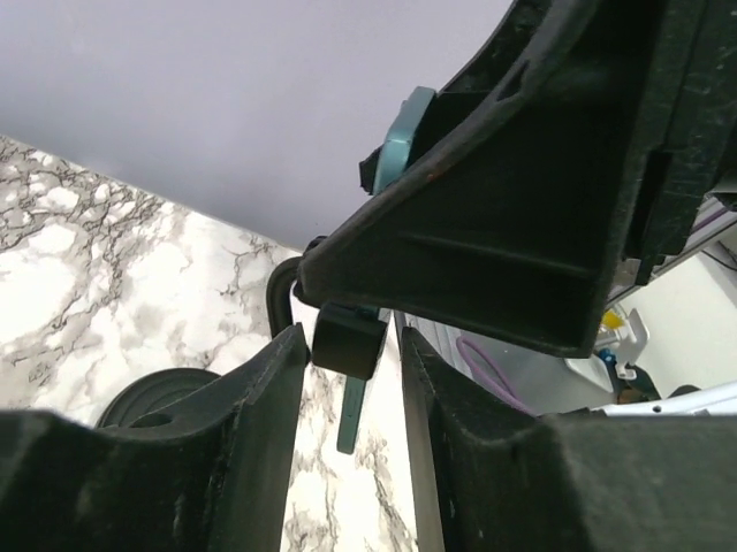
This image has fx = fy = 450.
(1) From this vantage point, how far off is the black knob @ x=348, y=339 in cm? Round it.
Solution: about 15 cm
(2) Taking depth into account, what's the distance between the surface at x=161, y=400 and the surface at x=430, y=167 in cm? Round it.
Solution: about 27 cm
(3) From the camera's viewpoint, is the surface at x=285, y=179 closer in than the surface at x=229, y=59?
Solution: no
(4) i need the depth for the surface at x=161, y=400
(in cm) Round it.
Solution: about 30 cm
(5) Please report the distance between the lens and the surface at x=124, y=332. (in cm) Round it.
Solution: about 33 cm
(6) What's the camera's distance to the surface at x=259, y=200 in cm? Round it.
Solution: about 49 cm
(7) How far is the surface at x=719, y=400 from me, looking through this camera in cm? Round it.
Solution: about 32 cm
(8) Tell me how far into the scene the surface at x=430, y=167 sits, measured from the camera. (in cm) Round it.
Solution: about 10 cm
